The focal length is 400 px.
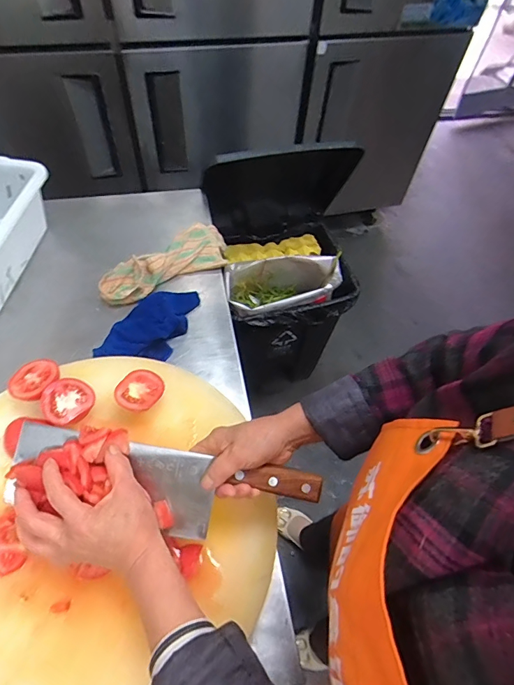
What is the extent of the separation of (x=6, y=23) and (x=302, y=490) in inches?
59.31

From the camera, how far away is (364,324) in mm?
1498

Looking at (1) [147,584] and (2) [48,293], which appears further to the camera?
(2) [48,293]

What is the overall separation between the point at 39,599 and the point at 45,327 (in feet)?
1.47

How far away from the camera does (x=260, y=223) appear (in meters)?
1.18

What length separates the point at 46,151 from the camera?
136.7 centimetres

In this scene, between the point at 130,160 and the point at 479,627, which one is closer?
the point at 479,627

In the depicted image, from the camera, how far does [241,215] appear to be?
3.850 ft

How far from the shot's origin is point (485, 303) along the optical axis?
1.89 meters

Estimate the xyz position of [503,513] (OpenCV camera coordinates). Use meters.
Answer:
(0.131, 0.091, 0.214)

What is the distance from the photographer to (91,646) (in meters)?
0.43

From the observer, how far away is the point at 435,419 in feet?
1.03

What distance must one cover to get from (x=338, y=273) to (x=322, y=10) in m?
1.09

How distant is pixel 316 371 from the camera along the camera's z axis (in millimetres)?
1507

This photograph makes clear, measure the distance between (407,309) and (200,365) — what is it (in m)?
1.49

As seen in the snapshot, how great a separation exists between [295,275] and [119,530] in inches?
35.99

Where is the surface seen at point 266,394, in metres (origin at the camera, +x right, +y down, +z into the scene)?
(0.034, 0.190, 1.476)

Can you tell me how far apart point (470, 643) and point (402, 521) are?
74mm

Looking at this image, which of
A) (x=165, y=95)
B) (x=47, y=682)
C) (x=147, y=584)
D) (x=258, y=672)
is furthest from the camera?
(x=165, y=95)

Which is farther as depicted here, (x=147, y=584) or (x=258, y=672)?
(x=147, y=584)

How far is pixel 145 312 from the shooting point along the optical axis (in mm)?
677

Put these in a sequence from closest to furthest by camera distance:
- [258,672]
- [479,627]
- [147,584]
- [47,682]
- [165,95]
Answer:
[479,627] → [258,672] → [147,584] → [47,682] → [165,95]

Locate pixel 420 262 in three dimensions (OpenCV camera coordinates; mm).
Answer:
(797, -391, 1971)
